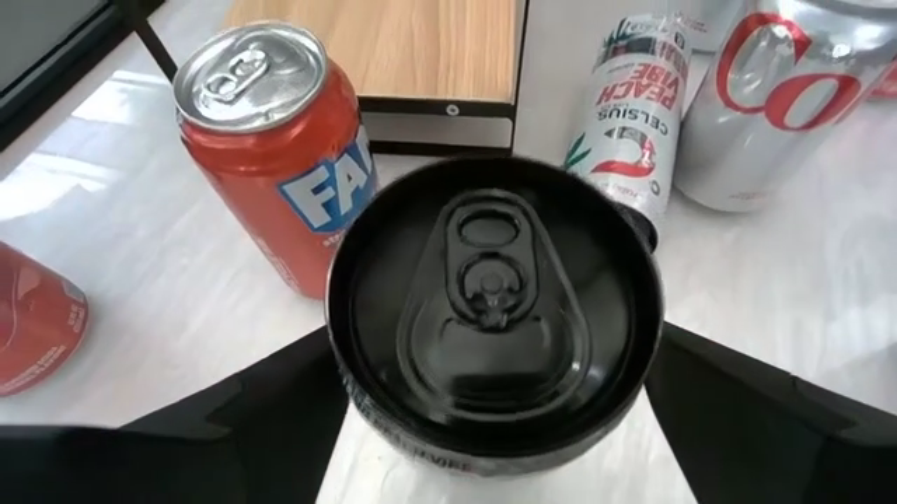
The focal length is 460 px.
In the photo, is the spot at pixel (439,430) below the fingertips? Yes.
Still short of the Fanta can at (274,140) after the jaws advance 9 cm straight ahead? No.
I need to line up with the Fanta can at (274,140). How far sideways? Estimate: 6.5 cm to the left.
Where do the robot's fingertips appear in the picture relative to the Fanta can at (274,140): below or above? In the picture, the robot's fingertips are below the Fanta can at (274,140).
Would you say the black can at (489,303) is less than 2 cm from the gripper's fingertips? No.
